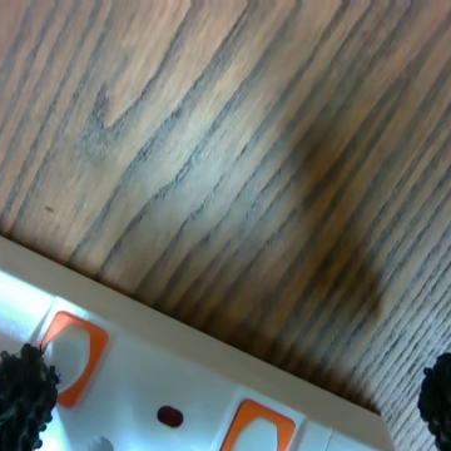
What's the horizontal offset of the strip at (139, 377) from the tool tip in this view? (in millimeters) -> Maybe 28 millimeters to the left.
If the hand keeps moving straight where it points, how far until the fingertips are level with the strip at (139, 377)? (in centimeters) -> Approx. 0.7 centimeters.
